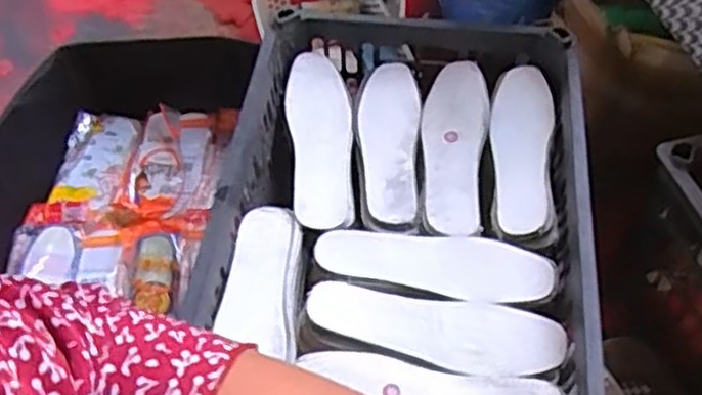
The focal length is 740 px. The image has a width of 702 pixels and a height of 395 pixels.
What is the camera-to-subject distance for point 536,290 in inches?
27.24

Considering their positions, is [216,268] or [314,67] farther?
[314,67]

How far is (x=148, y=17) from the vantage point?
4.261 feet

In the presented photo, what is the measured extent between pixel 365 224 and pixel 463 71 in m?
0.236

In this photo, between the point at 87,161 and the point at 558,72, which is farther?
the point at 87,161

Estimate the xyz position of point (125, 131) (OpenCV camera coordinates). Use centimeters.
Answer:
(-31.9, -9.3, 105.3)

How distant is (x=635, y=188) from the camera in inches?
34.76

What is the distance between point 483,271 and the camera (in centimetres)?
70.7

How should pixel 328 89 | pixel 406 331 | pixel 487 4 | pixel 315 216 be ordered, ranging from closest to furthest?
pixel 406 331
pixel 315 216
pixel 328 89
pixel 487 4

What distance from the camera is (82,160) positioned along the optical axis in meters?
1.020

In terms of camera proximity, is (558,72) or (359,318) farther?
(558,72)

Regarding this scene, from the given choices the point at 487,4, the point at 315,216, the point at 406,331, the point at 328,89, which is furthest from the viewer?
the point at 487,4

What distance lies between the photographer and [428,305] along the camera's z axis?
688 millimetres

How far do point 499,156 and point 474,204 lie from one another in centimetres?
7.2

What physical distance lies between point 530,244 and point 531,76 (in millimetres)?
217

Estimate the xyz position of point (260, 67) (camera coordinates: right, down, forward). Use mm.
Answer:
(-97, -140, 799)

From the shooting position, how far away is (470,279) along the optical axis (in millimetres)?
701

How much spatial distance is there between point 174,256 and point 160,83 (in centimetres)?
26.8

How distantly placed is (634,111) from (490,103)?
0.556 ft

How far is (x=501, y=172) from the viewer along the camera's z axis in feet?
2.596

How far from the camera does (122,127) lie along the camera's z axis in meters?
1.059

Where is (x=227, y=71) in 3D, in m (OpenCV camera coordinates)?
(-0.172, -0.176, 1.037)

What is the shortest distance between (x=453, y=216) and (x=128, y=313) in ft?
1.568
